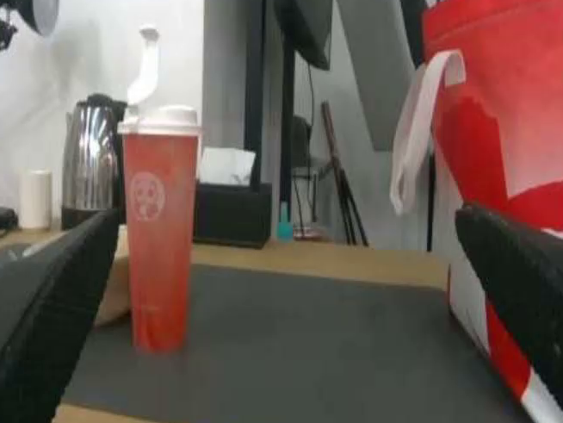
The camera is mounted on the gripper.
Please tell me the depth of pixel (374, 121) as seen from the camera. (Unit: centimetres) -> 207.3 cm
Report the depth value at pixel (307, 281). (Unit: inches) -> 26.9 in
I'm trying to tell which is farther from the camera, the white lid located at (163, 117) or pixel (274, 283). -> pixel (274, 283)
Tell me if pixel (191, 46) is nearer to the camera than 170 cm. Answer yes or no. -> yes
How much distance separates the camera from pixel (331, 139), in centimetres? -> 283.2 cm
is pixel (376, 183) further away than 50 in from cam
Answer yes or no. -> yes
